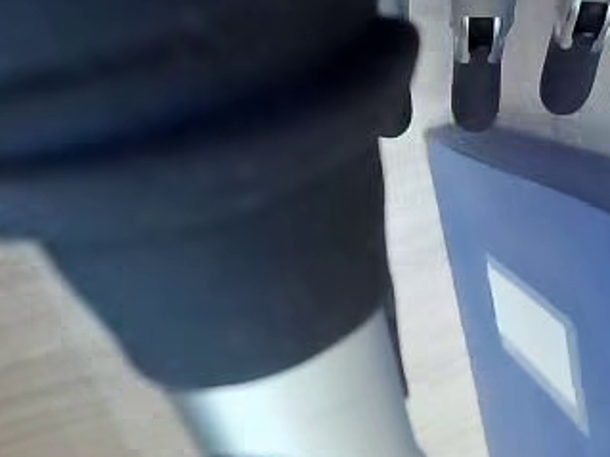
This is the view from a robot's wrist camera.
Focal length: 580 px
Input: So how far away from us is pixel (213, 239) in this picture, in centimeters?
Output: 5.2 centimeters
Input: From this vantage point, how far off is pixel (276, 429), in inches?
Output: 2.4 inches
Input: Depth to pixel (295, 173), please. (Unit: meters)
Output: 0.052 meters
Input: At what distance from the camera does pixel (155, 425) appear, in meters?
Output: 0.375 meters
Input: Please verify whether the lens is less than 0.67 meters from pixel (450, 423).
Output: yes
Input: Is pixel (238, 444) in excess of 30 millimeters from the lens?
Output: yes
